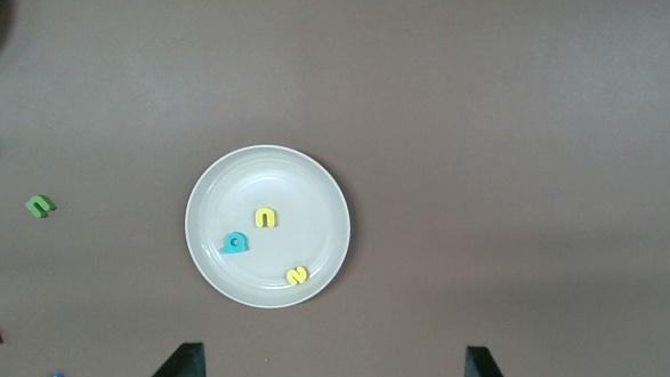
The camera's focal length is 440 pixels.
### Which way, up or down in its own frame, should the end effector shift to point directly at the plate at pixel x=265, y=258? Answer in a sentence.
To aim directly at the plate at pixel x=265, y=258, the end effector must shift, in its own frame, down.

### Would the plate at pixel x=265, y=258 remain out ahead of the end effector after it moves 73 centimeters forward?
nope

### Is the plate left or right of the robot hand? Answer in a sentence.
Compared with the jaws, the plate is off to the left.

